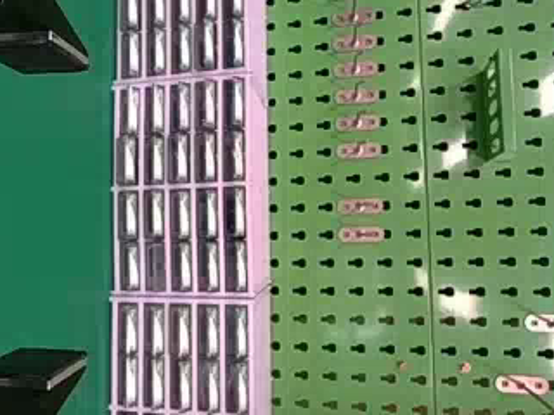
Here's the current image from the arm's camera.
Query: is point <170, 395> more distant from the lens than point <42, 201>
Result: Yep
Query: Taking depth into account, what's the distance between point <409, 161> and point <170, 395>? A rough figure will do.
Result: 54 centimetres or so.
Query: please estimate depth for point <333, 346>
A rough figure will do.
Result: 67 centimetres or so.
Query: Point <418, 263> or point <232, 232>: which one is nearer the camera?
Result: It looks like point <232, 232> is nearer.
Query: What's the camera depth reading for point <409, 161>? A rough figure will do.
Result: That's 66 centimetres.
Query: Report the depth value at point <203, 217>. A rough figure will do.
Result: Roughly 55 centimetres from the viewpoint.
